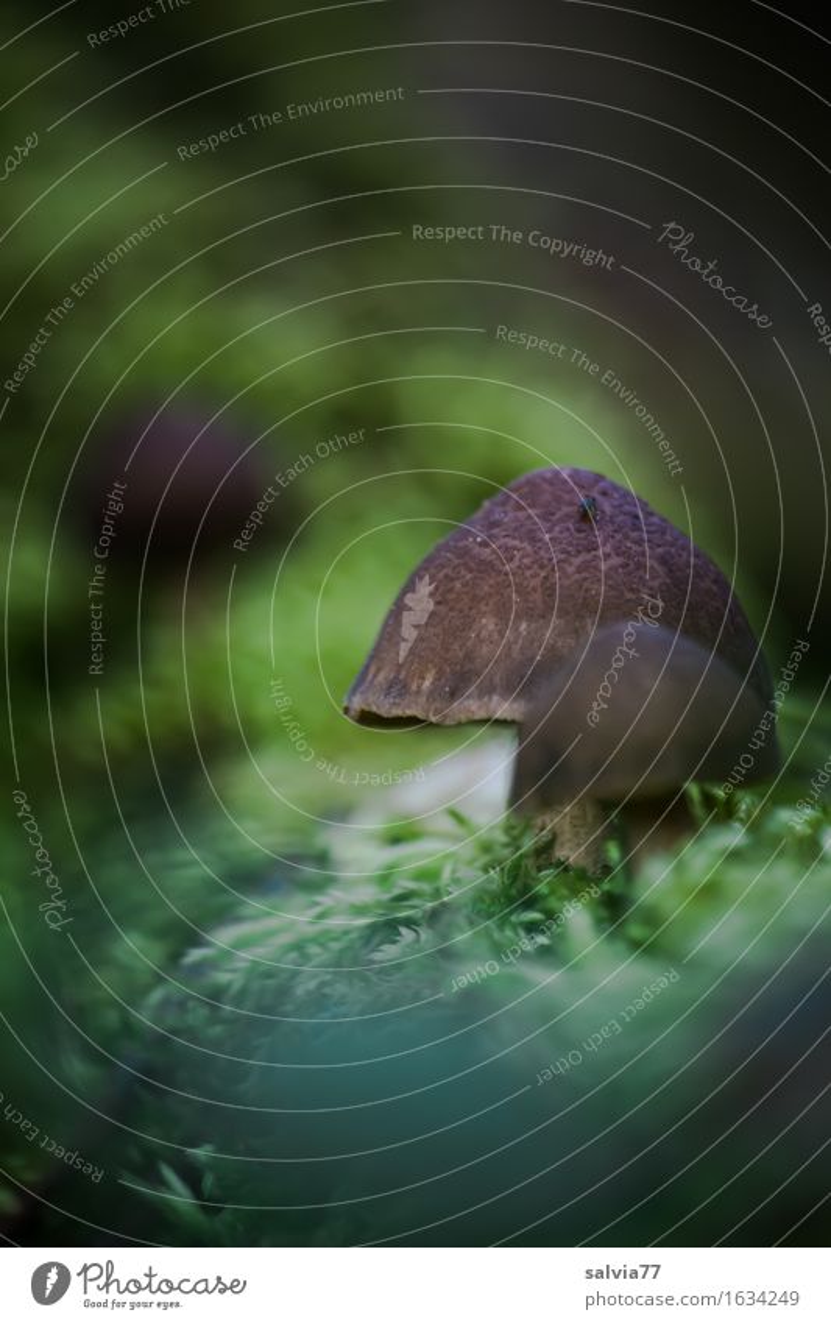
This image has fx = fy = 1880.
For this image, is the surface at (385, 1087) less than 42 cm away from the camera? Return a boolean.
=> True
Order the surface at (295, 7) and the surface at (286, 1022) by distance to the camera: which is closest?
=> The surface at (286, 1022)
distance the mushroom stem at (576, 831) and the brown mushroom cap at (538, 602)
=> Approximately 2.4 cm
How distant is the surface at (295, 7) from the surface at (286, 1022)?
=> Approximately 13.3 cm
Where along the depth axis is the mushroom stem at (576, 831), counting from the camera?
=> Approximately 19.3 cm
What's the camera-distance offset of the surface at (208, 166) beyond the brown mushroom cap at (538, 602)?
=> Approximately 6.4 cm
